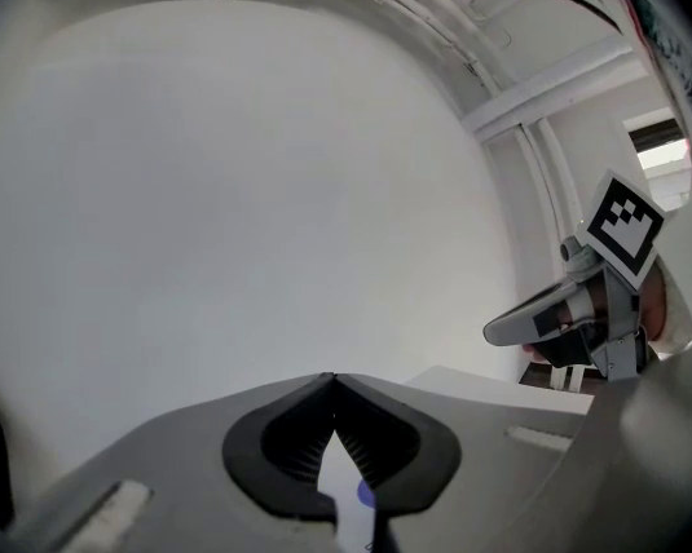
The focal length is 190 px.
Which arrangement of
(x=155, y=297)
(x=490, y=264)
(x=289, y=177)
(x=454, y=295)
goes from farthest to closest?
1. (x=490, y=264)
2. (x=454, y=295)
3. (x=289, y=177)
4. (x=155, y=297)

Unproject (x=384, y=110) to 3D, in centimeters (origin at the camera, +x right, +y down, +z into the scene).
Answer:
(16.5, -65.7, 63.9)

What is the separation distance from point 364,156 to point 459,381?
70.9 cm

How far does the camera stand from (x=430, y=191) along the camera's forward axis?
686 mm

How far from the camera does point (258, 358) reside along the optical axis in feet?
1.11

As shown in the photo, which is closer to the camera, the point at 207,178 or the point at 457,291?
the point at 207,178

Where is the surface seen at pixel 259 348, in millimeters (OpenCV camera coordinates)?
(-167, 140, 343)

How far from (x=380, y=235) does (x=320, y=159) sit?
26.0 cm

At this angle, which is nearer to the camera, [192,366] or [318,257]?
[192,366]

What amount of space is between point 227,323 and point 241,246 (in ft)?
0.50

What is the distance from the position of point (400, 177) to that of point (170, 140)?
65.2 centimetres

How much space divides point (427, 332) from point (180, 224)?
2.307ft

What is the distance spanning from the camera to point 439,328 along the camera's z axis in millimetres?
621

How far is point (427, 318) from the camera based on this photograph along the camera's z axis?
594 mm

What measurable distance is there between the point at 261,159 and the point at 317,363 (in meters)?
0.48

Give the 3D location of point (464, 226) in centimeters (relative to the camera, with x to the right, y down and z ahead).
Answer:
(52.9, -22.1, 79.3)

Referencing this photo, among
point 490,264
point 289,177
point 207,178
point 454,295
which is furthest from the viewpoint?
point 490,264

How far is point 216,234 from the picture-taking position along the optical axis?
0.33 m

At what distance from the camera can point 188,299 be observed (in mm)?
287

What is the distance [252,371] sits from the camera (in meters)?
0.33

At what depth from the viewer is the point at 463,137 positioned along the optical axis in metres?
1.01

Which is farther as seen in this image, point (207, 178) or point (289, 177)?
point (289, 177)

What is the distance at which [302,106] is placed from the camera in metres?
0.46
